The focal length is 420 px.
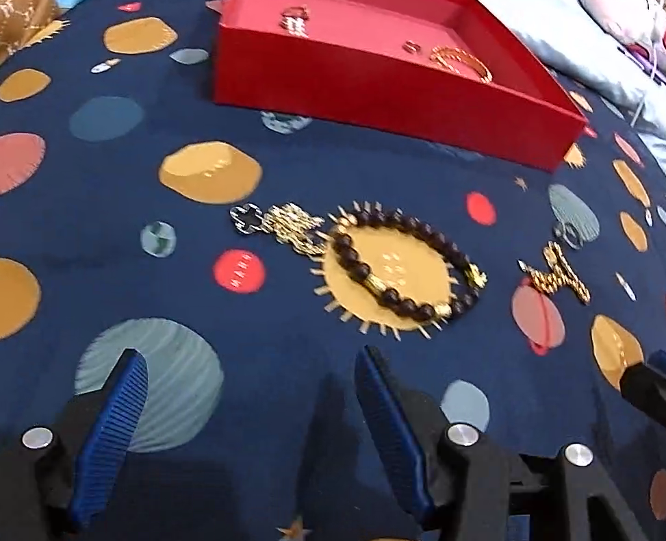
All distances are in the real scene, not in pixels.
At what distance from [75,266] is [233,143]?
0.10m

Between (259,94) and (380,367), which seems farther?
(259,94)

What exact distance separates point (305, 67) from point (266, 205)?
0.08 meters

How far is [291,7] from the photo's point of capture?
32.1 cm

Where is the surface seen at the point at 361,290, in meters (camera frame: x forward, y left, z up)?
(0.173, -0.012, -0.008)

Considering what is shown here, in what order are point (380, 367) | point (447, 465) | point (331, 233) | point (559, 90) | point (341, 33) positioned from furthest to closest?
point (341, 33) → point (559, 90) → point (331, 233) → point (380, 367) → point (447, 465)

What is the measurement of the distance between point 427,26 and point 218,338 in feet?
1.30

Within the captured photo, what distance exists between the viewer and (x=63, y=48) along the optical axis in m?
0.22

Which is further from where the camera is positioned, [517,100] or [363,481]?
[517,100]

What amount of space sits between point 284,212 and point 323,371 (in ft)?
0.24

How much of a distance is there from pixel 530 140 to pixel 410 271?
14.2cm

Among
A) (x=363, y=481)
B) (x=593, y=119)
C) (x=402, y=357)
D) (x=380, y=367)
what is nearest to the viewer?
(x=380, y=367)

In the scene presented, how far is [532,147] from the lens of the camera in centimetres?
25.3

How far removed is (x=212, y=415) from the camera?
0.13 metres

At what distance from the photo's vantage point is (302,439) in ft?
0.43

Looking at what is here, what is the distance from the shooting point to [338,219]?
7.51 inches

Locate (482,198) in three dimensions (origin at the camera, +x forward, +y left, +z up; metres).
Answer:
(0.231, -0.088, 0.039)

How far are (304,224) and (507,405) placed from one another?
0.12 meters

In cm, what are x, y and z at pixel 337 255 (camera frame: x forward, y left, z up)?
(18.0, -0.2, 0.6)

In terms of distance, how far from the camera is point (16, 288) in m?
0.13

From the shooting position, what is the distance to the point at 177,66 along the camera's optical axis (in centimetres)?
23.2

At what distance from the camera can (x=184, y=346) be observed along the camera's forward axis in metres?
0.14
